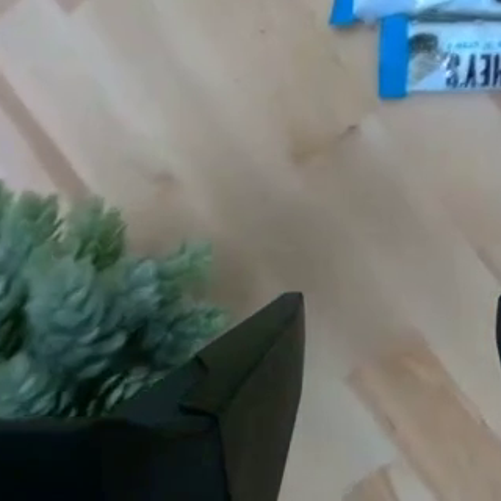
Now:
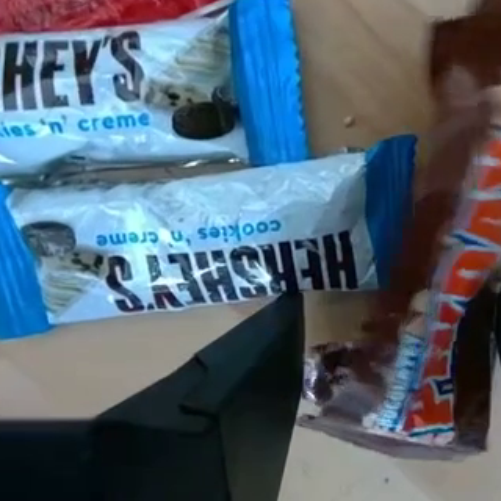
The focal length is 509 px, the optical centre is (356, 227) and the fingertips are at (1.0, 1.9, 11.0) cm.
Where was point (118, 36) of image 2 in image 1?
out of view
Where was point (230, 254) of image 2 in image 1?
out of view
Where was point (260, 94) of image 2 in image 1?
out of view
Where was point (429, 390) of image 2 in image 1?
out of view
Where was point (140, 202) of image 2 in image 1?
[471, 28]
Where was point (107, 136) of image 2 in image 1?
out of view
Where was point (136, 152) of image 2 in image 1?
[472, 6]
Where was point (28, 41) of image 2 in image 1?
out of view
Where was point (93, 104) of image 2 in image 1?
out of view
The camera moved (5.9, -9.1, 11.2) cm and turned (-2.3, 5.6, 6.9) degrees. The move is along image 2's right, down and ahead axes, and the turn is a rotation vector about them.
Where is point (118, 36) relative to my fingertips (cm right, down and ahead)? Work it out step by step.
In image 1: out of view, so can't triangulate
Depth by eye ≈ 9.7 cm
Right of the camera = (x - centre x) × depth / focal length = (118 - 356) × 9.7 / 509 = -4.5 cm
Down from the camera = (y - centre y) × depth / focal length = (36 - 227) × 9.7 / 509 = -3.6 cm
From the fingertips = (right, down, depth) - fingertips = (-4.5, -3.6, 9.7) - (1.0, 1.9, 11.0) = (-5.5, -5.5, -1.3) cm
Between the fingers? no
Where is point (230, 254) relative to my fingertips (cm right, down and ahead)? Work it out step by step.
In image 1: out of view, so can't triangulate
Depth by eye ≈ 10.2 cm
Right of the camera = (x - centre x) × depth / focal length = (230 - 356) × 10.2 / 509 = -2.5 cm
Down from the camera = (y - centre y) × depth / focal length = (254 - 227) × 10.2 / 509 = 0.5 cm
From the fingertips = (right, down, depth) - fingertips = (-2.5, 0.5, 10.2) - (1.0, 1.9, 11.0) = (-3.5, -1.4, -0.8) cm
Between the fingers? maybe
